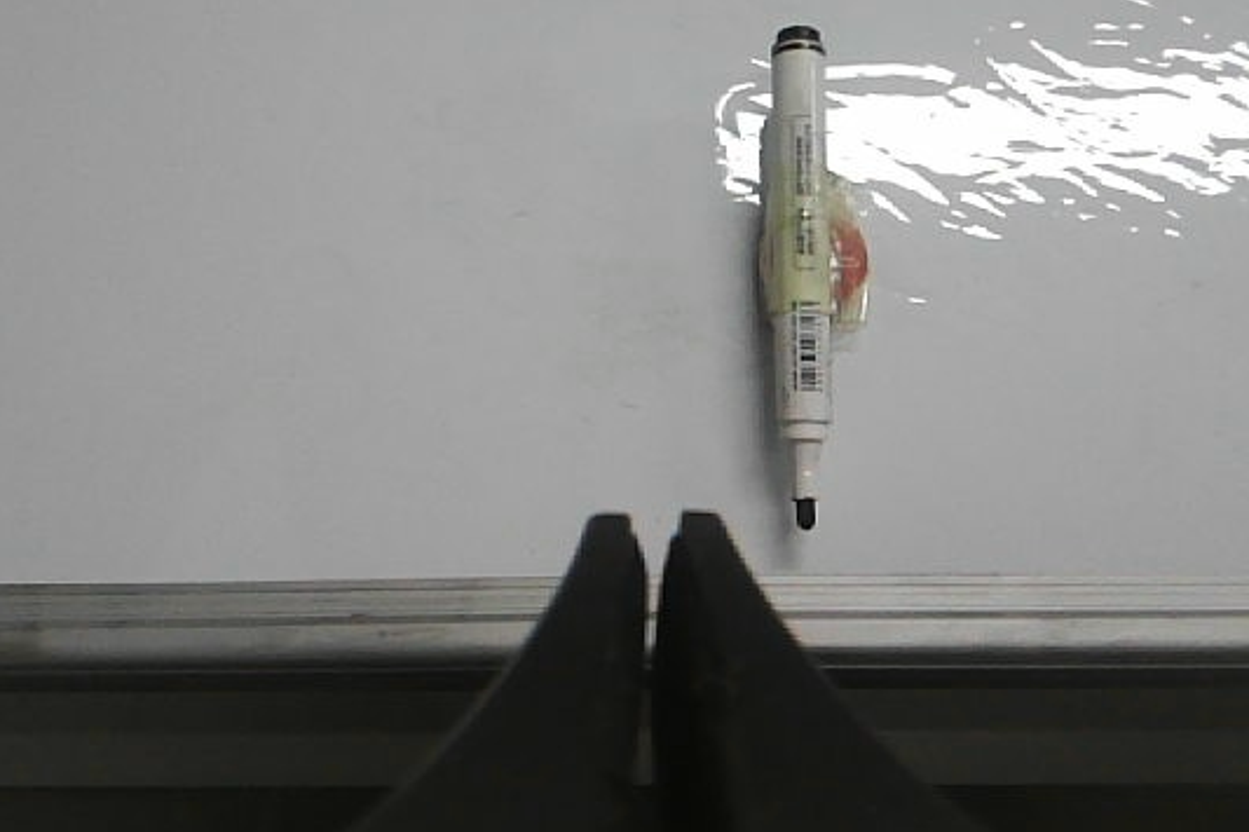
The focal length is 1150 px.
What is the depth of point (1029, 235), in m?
0.33
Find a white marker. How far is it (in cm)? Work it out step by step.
Pixel: (800, 280)
Edges: (786, 29), (809, 528)
Size in the image = sqrt((809 - 786)**2 + (528 - 29)**2) = 500 px
Actual size ~ 13.5 cm
Depth = focal length * actual size / size in the image = 1150 * 13.5 / 500 = 31.1 cm
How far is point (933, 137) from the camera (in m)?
0.34
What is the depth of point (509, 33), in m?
0.36
